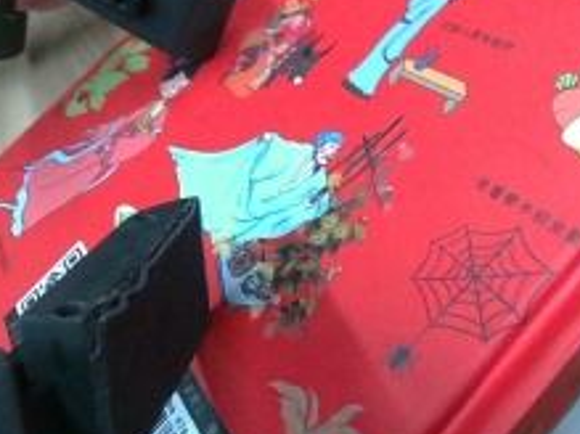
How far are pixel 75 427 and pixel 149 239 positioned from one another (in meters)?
0.025

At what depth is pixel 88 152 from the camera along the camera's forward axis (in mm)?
170

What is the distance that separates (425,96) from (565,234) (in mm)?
39

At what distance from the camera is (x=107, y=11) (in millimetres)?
147

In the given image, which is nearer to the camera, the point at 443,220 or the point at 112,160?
the point at 443,220

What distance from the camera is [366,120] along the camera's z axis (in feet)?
0.342

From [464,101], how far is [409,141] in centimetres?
1.2

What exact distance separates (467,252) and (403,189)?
17mm

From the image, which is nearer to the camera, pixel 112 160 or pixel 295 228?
pixel 295 228

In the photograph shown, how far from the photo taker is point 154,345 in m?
0.078

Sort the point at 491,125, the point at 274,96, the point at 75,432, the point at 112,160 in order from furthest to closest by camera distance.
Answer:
the point at 112,160 → the point at 274,96 → the point at 491,125 → the point at 75,432

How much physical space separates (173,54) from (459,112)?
0.268 feet

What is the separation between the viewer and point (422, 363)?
0.250ft

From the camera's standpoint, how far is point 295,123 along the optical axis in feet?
0.385

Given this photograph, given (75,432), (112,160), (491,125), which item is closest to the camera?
(75,432)

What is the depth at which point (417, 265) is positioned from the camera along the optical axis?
83 millimetres

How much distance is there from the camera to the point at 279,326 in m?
0.092

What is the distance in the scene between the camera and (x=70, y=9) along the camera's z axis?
0.270 m

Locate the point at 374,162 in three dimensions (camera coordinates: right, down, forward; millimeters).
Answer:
(15, -9, 97)

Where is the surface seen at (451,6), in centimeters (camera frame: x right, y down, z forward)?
(3.3, -4.3, 11.3)

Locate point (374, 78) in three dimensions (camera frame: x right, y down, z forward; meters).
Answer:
(0.017, -0.028, 0.112)

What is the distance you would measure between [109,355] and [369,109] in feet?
0.206

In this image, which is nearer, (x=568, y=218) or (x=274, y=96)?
(x=568, y=218)
